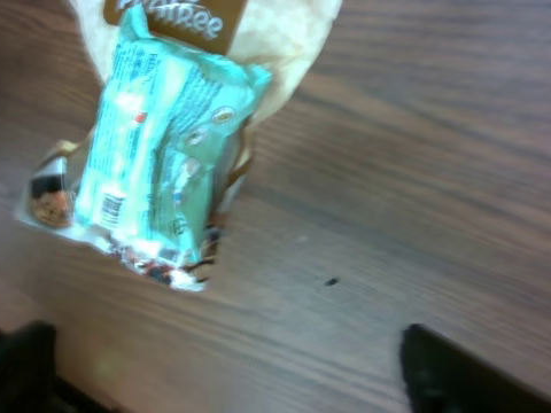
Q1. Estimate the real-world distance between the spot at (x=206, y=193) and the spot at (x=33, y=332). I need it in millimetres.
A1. about 141 mm

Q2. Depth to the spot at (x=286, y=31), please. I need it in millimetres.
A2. about 185 mm

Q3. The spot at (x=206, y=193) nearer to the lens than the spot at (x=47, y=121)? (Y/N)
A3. Y

